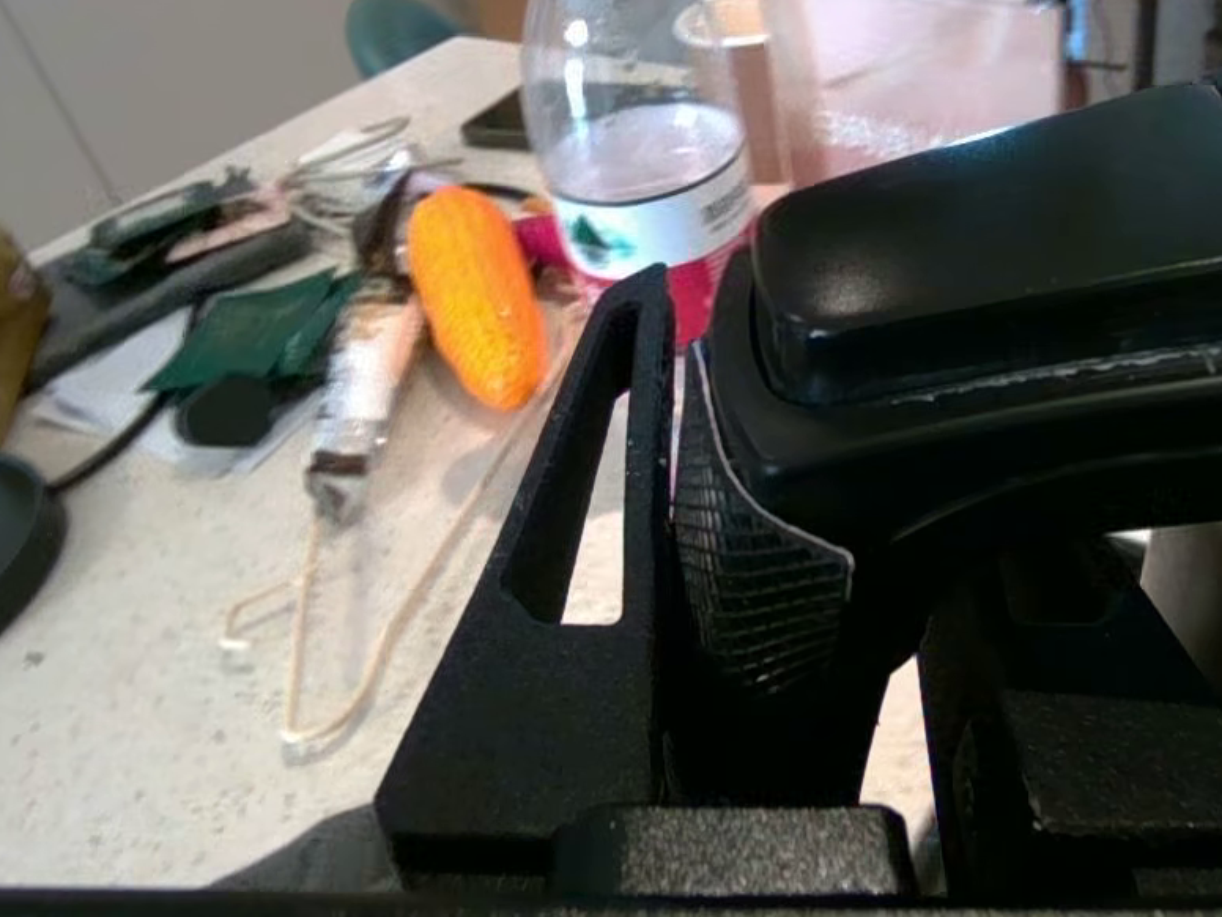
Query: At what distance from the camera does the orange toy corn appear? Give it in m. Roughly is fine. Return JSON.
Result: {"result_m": 0.44}
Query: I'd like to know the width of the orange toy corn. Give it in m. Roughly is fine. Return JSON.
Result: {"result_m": 0.05}
